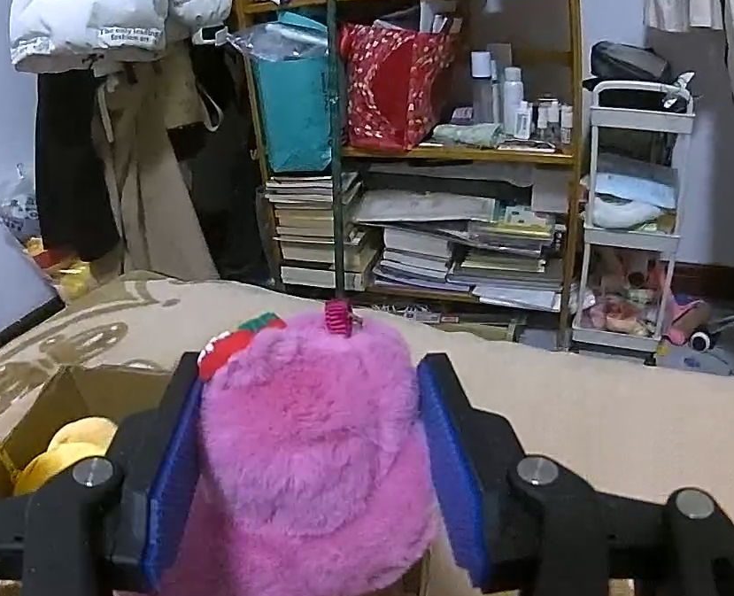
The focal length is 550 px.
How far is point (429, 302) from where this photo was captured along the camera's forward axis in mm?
1233

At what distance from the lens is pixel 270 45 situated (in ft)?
3.191

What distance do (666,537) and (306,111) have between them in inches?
41.57

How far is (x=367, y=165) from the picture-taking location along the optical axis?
3.799ft

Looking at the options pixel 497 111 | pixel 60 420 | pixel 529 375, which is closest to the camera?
pixel 60 420

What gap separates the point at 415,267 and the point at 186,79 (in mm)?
664

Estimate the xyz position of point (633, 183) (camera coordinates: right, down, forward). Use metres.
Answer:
(0.524, -0.205, 0.960)

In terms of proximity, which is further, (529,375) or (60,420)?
(529,375)

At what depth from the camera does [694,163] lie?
1.093 m

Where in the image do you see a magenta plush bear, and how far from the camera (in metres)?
(309, 507), 0.099 metres

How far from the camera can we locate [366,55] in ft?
3.207

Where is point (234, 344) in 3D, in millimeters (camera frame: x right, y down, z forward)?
(-26, 9, 104)

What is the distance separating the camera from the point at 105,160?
1074mm

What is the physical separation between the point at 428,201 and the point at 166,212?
58.8 centimetres

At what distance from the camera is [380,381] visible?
0.351 feet

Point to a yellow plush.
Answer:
(61, 454)

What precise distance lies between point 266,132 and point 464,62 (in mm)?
449

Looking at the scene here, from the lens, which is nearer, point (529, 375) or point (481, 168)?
point (529, 375)

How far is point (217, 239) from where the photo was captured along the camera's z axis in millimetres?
1272
